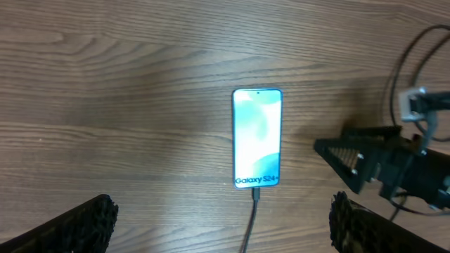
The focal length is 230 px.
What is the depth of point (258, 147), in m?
0.358
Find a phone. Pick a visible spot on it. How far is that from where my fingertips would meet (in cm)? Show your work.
Where the fingertips would meet: at (223, 207), depth ≈ 9.5 cm
Phone: at (256, 102), depth ≈ 34.3 cm
Ahead = object depth − fingertip depth = 34.3 − 9.5 = 24.8 cm
Right of the fingertips ≈ 4.8 cm
Down from the fingertips ≈ -7.1 cm
Distance = √(ahead² + right² + down²) = √(24.8² + 4.8² + (-7.1)²) = 26.2 cm
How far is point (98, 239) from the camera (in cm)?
8.5
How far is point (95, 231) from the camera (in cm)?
8.4
